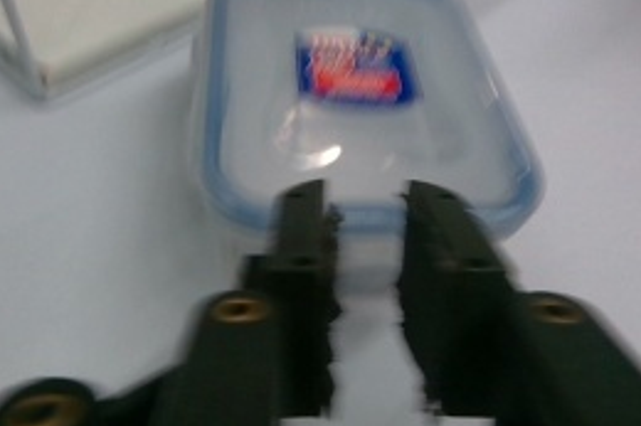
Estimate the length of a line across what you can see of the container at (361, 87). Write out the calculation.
Physical size: about 9.2 cm
Edges: (196, 122), (519, 130)
Size in pixels = sqrt((519 - 196)^2 + (130 - 122)^2) = 323 px
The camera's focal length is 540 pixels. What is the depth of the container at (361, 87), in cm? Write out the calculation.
Distance from the camera = focal length * physical size / size in pixels = 540 * 9.2 / 323 = 15.4 cm
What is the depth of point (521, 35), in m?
0.282
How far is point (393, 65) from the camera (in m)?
0.164
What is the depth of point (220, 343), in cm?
6.6
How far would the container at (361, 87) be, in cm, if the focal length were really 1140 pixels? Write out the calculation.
Distance from the camera = focal length * physical size / size in pixels = 1140 * 9.2 / 323 = 32.5 cm
